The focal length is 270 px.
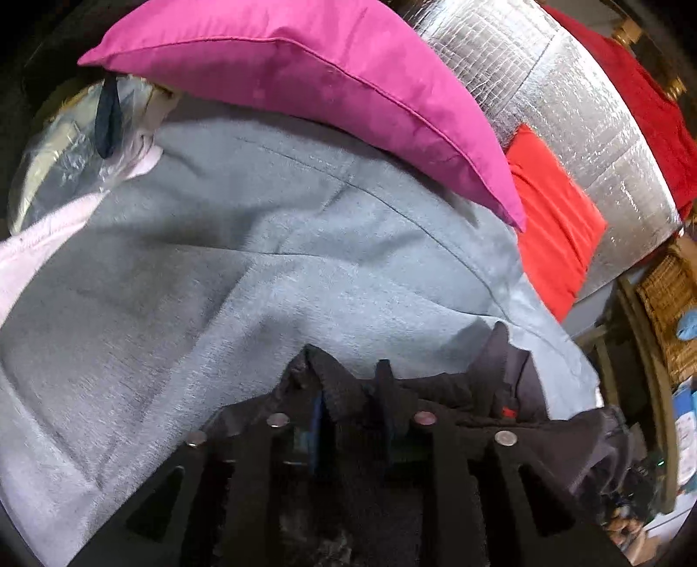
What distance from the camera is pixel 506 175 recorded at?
200 millimetres

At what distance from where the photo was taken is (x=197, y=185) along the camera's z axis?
19.9 centimetres

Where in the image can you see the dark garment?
(492, 388)

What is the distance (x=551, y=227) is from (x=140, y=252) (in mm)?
710

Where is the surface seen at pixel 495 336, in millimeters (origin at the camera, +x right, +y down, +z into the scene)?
(148, 37, 233)

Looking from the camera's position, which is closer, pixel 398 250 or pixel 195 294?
pixel 195 294

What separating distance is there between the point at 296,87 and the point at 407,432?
0.588 ft

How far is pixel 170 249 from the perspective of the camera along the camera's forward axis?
17.0 cm

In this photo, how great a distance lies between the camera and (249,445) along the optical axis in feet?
0.211

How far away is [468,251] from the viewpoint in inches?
10.91

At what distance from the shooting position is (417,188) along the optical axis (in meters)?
0.244

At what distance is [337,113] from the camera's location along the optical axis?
14.6 centimetres

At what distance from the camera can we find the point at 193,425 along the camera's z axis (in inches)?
4.82

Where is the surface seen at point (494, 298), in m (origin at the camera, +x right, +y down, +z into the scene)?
(0.196, 0.000, 0.316)

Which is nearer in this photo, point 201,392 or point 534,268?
point 201,392

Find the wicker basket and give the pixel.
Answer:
(667, 322)

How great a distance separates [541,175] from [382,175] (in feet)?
1.625

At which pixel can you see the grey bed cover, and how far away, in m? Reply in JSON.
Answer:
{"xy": [262, 270], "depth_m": 0.195}

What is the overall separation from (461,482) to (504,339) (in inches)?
8.99

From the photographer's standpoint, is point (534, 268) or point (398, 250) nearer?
point (398, 250)
